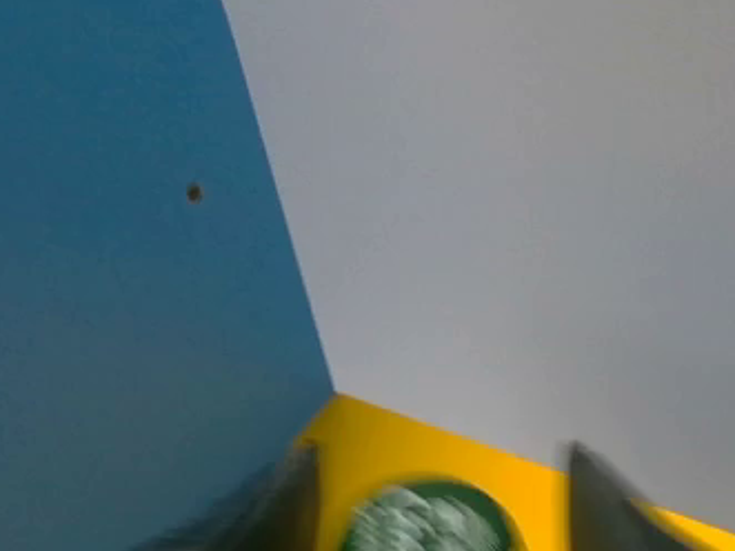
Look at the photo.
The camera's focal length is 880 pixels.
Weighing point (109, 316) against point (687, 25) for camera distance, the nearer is point (687, 25).
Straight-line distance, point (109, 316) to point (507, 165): 12.6 cm.
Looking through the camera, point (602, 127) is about 22.0 cm away.
